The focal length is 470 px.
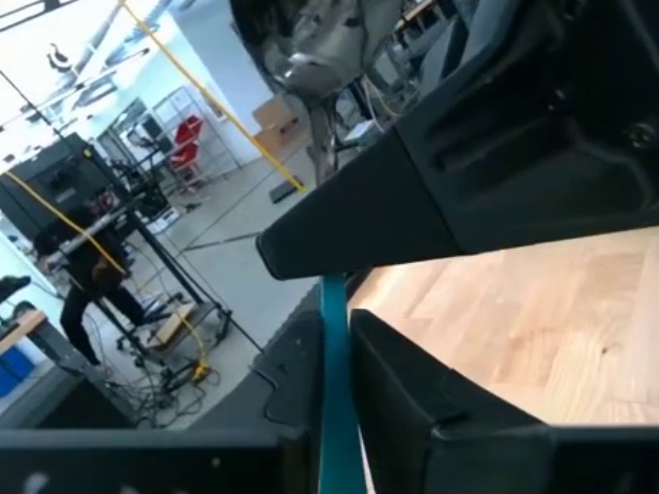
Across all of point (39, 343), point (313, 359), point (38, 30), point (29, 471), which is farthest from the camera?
point (38, 30)

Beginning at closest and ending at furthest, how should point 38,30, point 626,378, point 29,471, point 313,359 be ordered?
point 29,471
point 313,359
point 626,378
point 38,30

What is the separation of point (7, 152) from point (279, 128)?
362.5 centimetres

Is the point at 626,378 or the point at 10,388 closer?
the point at 626,378

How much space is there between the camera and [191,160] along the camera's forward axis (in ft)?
20.00

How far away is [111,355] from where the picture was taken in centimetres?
311.1

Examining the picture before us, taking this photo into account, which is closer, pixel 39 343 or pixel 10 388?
pixel 39 343

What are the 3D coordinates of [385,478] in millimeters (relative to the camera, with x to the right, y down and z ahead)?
(10, 41, 83)

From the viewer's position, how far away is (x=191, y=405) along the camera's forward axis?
8.034 feet

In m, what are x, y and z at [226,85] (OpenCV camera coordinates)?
(-1.487, -2.311, 6.564)

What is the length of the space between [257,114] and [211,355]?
4.69 metres

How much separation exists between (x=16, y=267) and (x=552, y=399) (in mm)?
4366

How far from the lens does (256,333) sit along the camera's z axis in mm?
2747

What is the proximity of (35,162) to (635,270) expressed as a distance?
2618 mm

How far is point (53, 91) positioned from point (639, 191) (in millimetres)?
5957

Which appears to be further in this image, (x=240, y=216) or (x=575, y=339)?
(x=240, y=216)

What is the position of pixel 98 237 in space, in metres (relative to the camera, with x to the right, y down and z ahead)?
(-1.265, -0.051, 2.456)

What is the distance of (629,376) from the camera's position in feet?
1.15

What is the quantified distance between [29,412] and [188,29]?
561.8 cm

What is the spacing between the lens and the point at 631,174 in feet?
0.28

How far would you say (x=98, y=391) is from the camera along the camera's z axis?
7.222ft

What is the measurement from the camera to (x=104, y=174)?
244.7cm

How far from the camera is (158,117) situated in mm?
5831
